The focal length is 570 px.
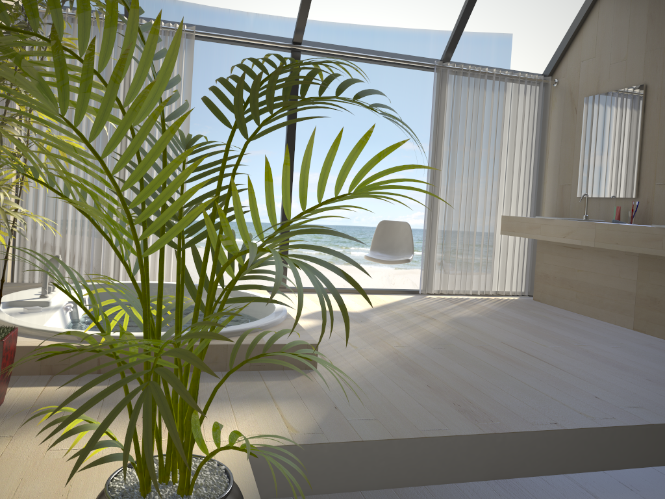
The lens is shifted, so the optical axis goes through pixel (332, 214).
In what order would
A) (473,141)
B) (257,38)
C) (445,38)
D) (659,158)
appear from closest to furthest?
(659,158)
(257,38)
(473,141)
(445,38)

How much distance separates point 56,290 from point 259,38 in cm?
253

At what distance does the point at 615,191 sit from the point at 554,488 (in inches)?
125

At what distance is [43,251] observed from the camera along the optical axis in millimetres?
4273

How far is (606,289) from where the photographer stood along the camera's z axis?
4.50m

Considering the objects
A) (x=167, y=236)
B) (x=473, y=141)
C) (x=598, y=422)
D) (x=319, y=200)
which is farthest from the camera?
(x=473, y=141)

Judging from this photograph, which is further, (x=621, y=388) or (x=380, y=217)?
(x=380, y=217)

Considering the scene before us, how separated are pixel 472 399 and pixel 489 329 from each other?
5.04 feet

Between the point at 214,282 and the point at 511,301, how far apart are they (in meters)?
4.66

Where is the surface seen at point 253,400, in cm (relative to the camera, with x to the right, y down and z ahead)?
(-31, 73, 227)

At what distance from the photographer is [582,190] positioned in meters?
4.98

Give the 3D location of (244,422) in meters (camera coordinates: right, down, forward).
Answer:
(-0.31, 0.74, 2.05)

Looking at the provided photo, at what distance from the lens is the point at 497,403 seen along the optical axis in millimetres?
2421

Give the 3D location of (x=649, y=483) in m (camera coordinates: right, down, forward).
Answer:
(1.19, 1.00, 2.15)

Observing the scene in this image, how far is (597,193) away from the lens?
4.81 metres

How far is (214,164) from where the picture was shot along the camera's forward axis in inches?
52.7

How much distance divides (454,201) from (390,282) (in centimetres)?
1048

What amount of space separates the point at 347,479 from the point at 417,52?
47.9ft

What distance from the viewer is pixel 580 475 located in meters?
2.18

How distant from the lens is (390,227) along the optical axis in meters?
4.86

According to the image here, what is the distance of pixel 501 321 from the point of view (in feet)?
13.9

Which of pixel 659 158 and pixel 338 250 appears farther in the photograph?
pixel 338 250

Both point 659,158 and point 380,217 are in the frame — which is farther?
point 380,217
